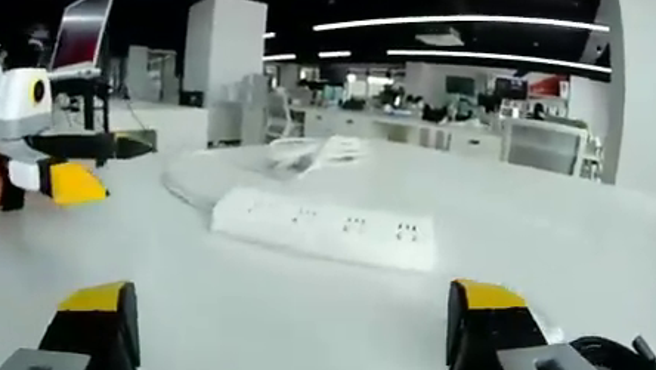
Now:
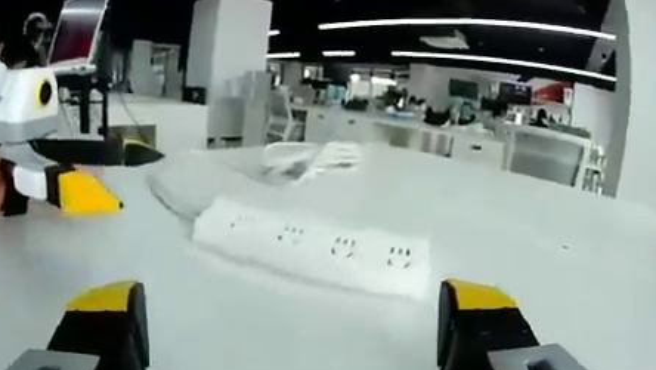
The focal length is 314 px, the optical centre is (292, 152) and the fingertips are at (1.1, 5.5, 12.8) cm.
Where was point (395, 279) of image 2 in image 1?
[403, 253]
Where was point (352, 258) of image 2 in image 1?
[362, 235]
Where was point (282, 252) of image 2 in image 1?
[296, 234]
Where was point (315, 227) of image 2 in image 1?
[328, 208]
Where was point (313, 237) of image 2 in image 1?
[326, 218]
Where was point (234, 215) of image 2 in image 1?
[251, 201]
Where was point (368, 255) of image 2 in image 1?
[377, 232]
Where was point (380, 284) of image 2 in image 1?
[388, 258]
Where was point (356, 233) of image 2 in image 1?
[366, 213]
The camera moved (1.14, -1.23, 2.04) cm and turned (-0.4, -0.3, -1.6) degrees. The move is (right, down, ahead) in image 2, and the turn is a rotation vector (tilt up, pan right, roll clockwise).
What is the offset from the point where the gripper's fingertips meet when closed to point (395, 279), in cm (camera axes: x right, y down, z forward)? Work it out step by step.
Same point in image 1: (403, 253)
Lens distortion: too large to triangulate
Depth by eye ≈ 20.8 cm
Right of the camera ≈ 7.6 cm
Down from the camera ≈ 9.3 cm
Offset = (right, down, depth) − fingertips = (7.6, 9.3, 20.8) − (1.1, 5.5, 12.8) = (6.5, 3.8, 8.0) cm
Is that point where the fingertips would close? no
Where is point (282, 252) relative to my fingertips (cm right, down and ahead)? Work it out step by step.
Same point in image 1: (296, 234)
Lens distortion: too large to triangulate
Depth by eye ≈ 23.9 cm
Right of the camera ≈ -0.7 cm
Down from the camera ≈ 7.9 cm
Offset = (right, down, depth) − fingertips = (-0.7, 7.9, 23.9) − (1.1, 5.5, 12.8) = (-1.8, 2.4, 11.1) cm
Is that point where the fingertips would close? no
